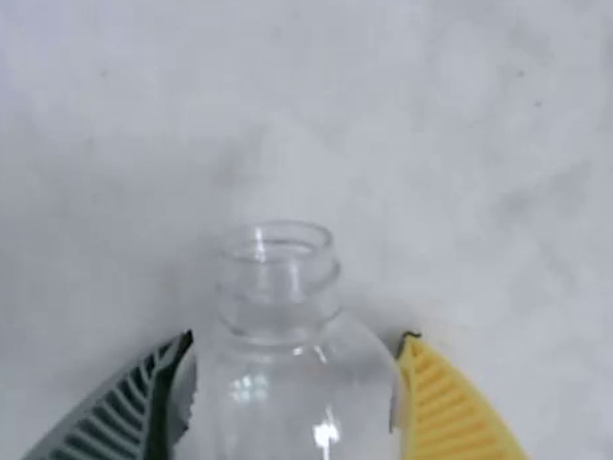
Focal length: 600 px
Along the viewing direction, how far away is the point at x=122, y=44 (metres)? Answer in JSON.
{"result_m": 0.10}

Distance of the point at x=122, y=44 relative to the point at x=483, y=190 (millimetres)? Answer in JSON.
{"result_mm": 70}

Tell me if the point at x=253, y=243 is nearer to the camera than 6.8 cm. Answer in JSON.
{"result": false}

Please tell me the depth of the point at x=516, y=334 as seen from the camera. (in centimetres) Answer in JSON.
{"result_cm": 13}

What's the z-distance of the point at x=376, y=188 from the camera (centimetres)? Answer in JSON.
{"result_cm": 11}

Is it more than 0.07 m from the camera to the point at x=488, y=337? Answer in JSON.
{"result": true}

